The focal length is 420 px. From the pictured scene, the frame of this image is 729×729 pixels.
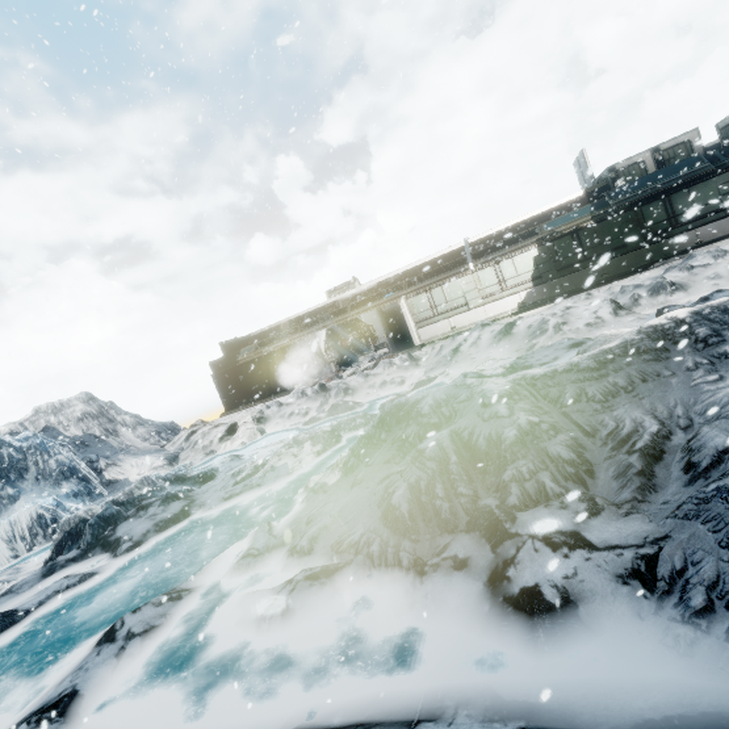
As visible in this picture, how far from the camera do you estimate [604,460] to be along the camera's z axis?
216 inches

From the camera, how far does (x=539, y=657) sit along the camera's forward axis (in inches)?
151

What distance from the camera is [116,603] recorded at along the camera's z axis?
8296mm

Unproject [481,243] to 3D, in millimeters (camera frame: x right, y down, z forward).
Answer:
(6381, -6656, 23658)

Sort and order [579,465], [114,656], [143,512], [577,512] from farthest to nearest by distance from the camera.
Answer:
[143,512]
[114,656]
[579,465]
[577,512]

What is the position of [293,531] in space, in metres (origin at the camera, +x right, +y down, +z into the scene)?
(-1.32, 3.07, 7.64)

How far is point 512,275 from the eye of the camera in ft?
69.5

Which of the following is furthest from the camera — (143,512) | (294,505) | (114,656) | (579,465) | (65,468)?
(65,468)

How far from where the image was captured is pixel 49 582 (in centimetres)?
1026

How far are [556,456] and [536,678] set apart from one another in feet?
8.78

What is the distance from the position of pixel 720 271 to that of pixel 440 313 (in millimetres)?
11099

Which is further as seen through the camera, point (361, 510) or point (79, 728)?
point (361, 510)

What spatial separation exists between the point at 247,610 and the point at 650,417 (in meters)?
6.12

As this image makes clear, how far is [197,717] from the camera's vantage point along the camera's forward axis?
4.48 meters

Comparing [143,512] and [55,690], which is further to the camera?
[143,512]

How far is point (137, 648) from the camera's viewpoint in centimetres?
593

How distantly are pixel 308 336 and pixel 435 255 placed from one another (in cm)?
900

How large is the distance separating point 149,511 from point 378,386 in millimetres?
10717

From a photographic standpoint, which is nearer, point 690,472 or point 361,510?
point 690,472

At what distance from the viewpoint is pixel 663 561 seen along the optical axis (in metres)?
4.01

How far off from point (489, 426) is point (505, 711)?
3679mm

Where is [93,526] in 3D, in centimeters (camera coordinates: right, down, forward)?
(-773, 461, 1153)

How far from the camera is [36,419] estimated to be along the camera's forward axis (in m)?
23.6
